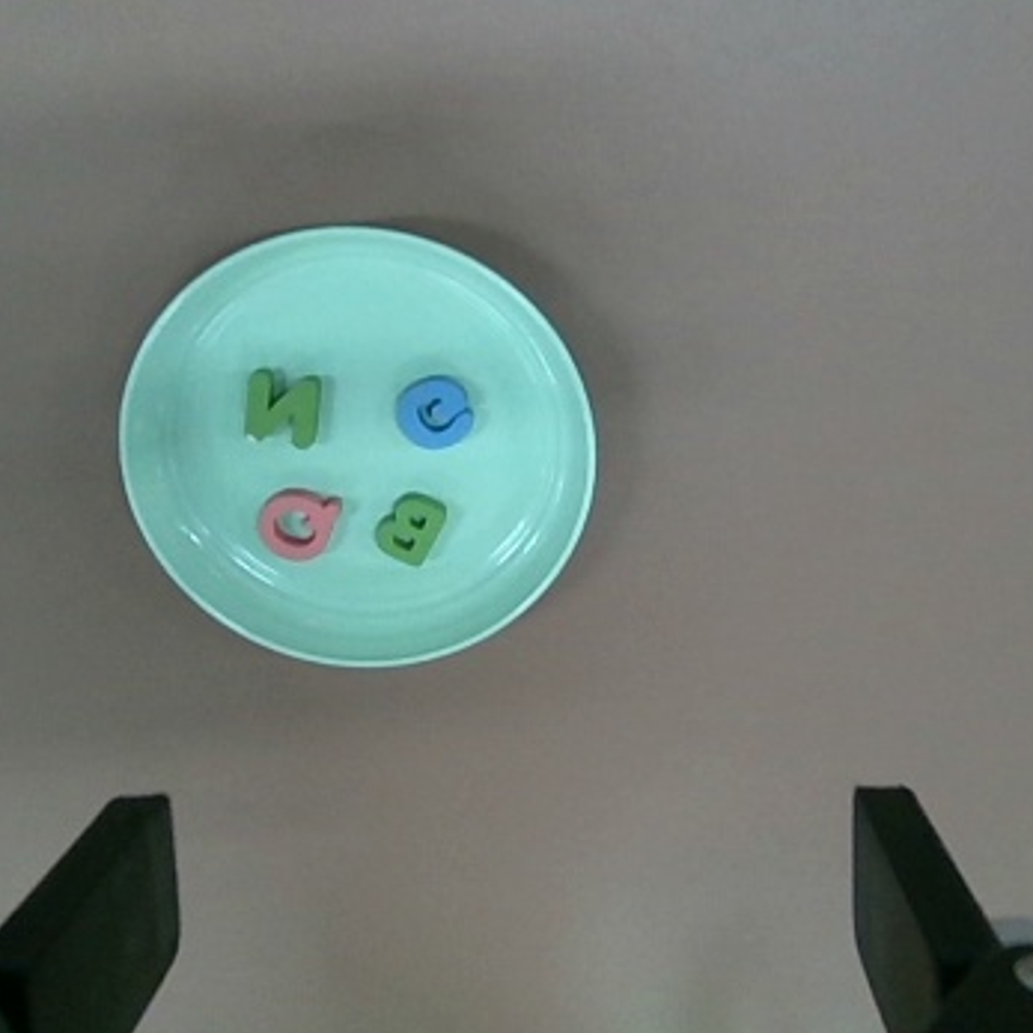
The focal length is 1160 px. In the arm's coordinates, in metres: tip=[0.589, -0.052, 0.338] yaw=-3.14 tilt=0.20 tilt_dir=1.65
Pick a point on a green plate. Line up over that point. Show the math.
Green plate: at (376, 314)
Going straight down, the gripper lands at: (543, 286)
Offset right in the image ≈ -0.070 m
Offset up in the image ≈ -0.009 m
Image right, in the arm's axes = (cos(yaw), sin(yaw)) = (cos(-3.14), sin(-3.14)) = (-1.000, -0.002)
Image up, in the arm's axes = (-sin(yaw), cos(yaw)) = (0.002, -1.000)
Move = offset right · image right + offset up · image up = -0.070 · (-1.000, -0.002) + (-0.009) · (0.002, -1.000) = (0.070, 0.009) m
Goal = tip + move = (0.589, -0.052) + (0.070, 0.009) = (0.659, -0.043) m
Length of the move = √(0.070² + 0.009²) = 0.071 m
Lined up already (within 0.02 m)? 0.071 ≥ 0.02, so no
